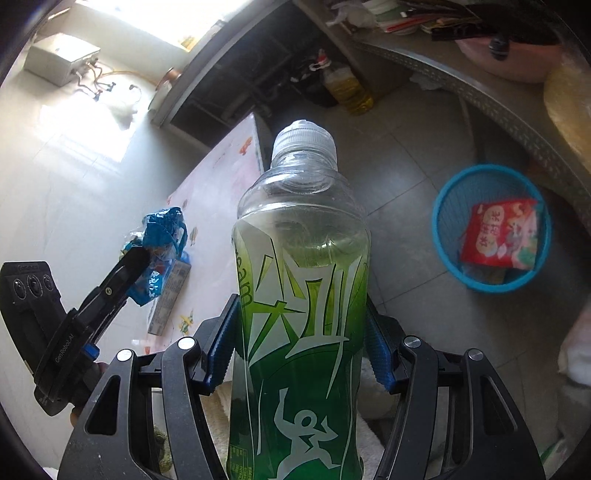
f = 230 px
Relative to the camera, pixel (484, 218) sits at a depth of 36 centimetres.
From where the picture was taken, pixel (264, 223) is about 8 centimetres away.
The range from the camera to pixel (285, 302) is 8 centimetres.
Relative to the camera, pixel (145, 202) sits at a depth of 77 centimetres.
Measured from the camera, pixel (442, 221) is 38 centimetres away.
Pixel (151, 91) appears at a camera distance of 104 centimetres.
Measured point to point, pixel (145, 202) and pixel (264, 223) are 94 centimetres apart.
